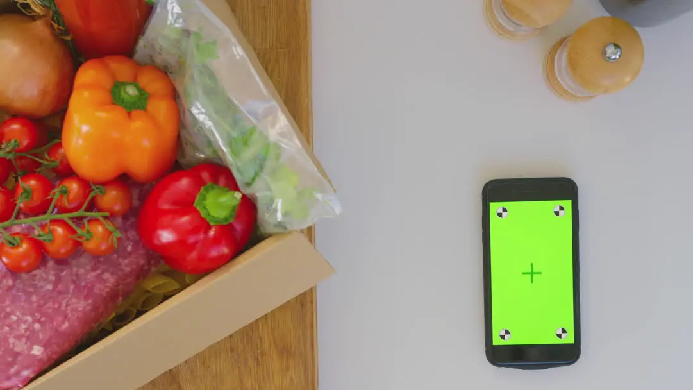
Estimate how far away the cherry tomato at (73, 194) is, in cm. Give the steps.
Opposite edges: (73, 175), (73, 212)
Actual span ≈ 3.2 cm
Span in pixels = 212 - 175 = 37 px
Focal length ≈ 670 px
Depth = focal length × actual span / span in pixels = 670 × 3.2 / 37 = 57.9 cm
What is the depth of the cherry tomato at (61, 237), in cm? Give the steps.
Opposite edges: (38, 239), (76, 239)
Actual span ≈ 3.3 cm
Span in pixels = 76 - 38 = 38 px
Depth = focal length × actual span / span in pixels = 670 × 3.3 / 38 = 58.2 cm
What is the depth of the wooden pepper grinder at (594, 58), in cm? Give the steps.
Opposite edges: (544, 58), (644, 58)
Actual span ≈ 9.4 cm
Span in pixels = 644 - 544 = 100 px
Depth = focal length × actual span / span in pixels = 670 × 9.4 / 100 = 63.0 cm
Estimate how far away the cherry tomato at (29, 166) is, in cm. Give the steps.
Opposite edges: (16, 164), (41, 164)
Actual span ≈ 2.3 cm
Span in pixels = 41 - 16 = 25 px
Depth = focal length × actual span / span in pixels = 670 × 2.3 / 25 = 61.6 cm
